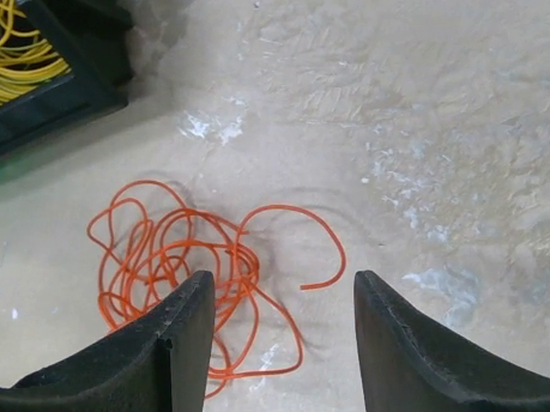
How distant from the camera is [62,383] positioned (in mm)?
70

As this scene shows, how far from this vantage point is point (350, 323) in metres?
0.249

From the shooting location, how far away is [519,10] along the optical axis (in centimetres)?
22.1

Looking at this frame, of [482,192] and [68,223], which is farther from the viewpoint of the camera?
[68,223]

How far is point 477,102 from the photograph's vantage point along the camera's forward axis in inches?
8.95

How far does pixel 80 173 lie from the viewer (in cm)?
32.5

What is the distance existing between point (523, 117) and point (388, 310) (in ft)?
0.495

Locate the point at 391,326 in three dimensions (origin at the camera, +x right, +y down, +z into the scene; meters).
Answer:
(0.022, 0.023, 0.099)

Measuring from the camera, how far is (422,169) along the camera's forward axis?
0.237m

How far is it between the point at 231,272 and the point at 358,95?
11.2 centimetres

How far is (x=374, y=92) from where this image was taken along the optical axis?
0.812ft

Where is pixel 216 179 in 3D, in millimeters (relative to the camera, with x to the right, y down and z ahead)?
(-32, -14, 283)

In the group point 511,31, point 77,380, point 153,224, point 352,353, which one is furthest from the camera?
point 153,224

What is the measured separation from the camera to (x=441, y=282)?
0.758 ft

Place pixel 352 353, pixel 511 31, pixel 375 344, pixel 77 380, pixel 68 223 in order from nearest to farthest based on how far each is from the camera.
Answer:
pixel 77 380, pixel 375 344, pixel 511 31, pixel 352 353, pixel 68 223

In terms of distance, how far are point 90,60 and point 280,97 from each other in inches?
3.78

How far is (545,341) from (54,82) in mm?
267

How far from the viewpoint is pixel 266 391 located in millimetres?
266

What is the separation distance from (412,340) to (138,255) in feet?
0.779

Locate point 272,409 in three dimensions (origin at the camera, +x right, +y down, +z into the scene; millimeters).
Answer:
(-1, 105, 265)

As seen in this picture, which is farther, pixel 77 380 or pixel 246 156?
pixel 246 156

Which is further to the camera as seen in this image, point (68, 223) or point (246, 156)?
point (68, 223)

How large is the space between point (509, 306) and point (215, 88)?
18.3 centimetres
